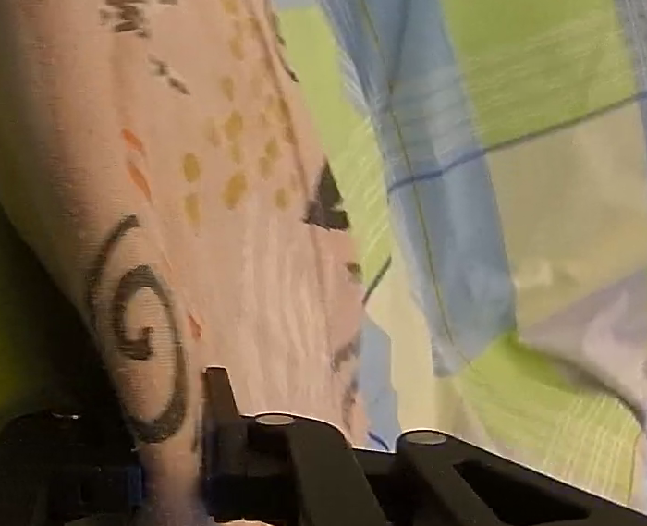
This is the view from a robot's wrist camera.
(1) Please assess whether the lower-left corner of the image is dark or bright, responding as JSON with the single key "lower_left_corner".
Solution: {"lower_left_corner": "dark"}
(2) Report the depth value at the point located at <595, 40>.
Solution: Around 0.508 meters.
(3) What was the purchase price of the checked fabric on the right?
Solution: The purchase price of the fabric cannot be determined from the photograph.
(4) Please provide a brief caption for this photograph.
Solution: Gripper beside patterned fabrics
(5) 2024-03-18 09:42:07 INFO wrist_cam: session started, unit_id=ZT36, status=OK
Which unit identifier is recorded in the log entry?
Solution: The recorded unit identifier is ZT36.
